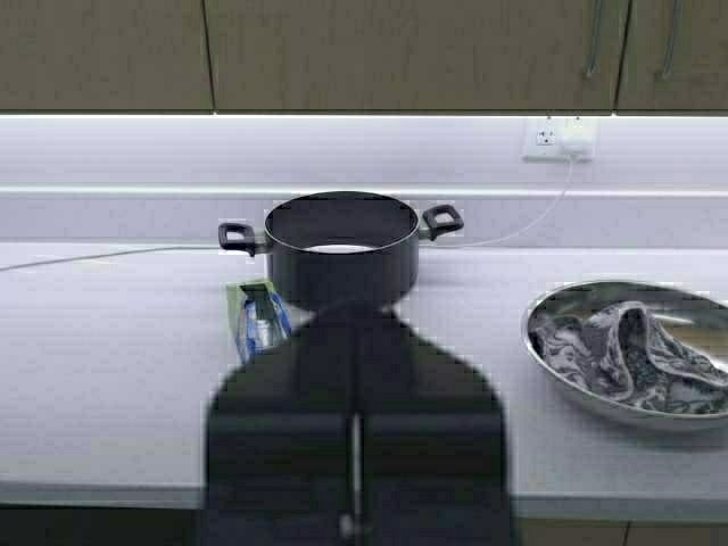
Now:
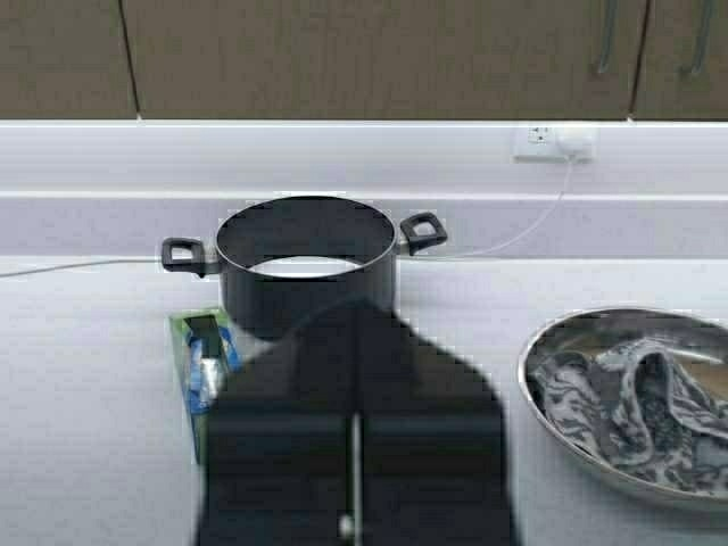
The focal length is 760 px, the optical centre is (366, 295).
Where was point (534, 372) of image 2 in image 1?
[535, 328]
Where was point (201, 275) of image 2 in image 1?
[252, 255]
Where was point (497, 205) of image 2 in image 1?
[507, 199]
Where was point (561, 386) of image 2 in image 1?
[559, 342]
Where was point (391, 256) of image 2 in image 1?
[415, 239]
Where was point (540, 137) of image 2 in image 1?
[546, 140]
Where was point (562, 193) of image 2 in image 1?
[565, 189]
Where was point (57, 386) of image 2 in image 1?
[134, 340]
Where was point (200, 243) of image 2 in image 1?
[251, 228]
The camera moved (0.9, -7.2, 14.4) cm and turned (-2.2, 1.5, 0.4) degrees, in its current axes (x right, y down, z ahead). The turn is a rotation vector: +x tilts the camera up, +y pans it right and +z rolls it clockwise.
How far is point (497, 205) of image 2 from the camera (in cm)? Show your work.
Match in image 1: (507, 199)
Lens distortion: small
With the camera's turn undone = (507, 199) rotated by (2.2, -1.5, -0.4) degrees = (486, 169)
Shift in y = 169 − 205 = -36 px
Pixels from centre = 169 − 295 = -126 px
Depth = (focal length × move down − pixels from centre × move ahead) ÷ shift = (760 × (-7.2) − (-126) × 14.4) ÷ (-36) = (-5472 − (-1814.4)) ÷ (-36) = -3657.6 ÷ (-36) = 101.6 cm
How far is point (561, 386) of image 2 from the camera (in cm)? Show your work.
Match in image 1: (559, 342)
Lens distortion: small
With the camera's turn undone = (559, 342) rotated by (2.2, -1.5, -0.4) degrees = (538, 311)
Shift in y = 311 − 386 = -75 px
Pixels from centre = 311 − 295 = 16 px
Depth = (focal length × move down − pixels from centre × move ahead) ÷ shift = (760 × (-7.2) − 16 × 14.4) ÷ (-75) = (-5472 − 230.4) ÷ (-75) = -5702.4 ÷ (-75) = 76.0 cm
